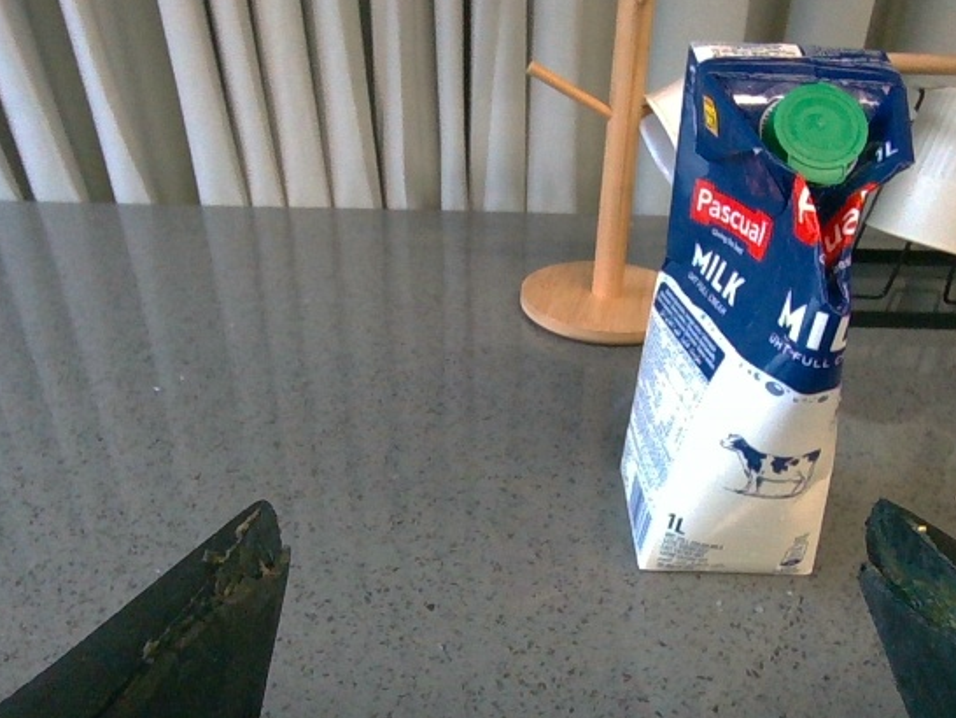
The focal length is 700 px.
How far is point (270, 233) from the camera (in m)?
0.659
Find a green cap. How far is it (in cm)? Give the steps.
Pixel: (816, 126)
Edges: (781, 100), (856, 158)
Span in pixels = √((856 − 781)² + (158 − 100)²) = 95 px
Actual span ≈ 3.0 cm
Depth = focal length × actual span / span in pixels = 700 × 3.0 / 95 = 22.1 cm
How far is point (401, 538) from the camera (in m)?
0.312
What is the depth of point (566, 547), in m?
0.310
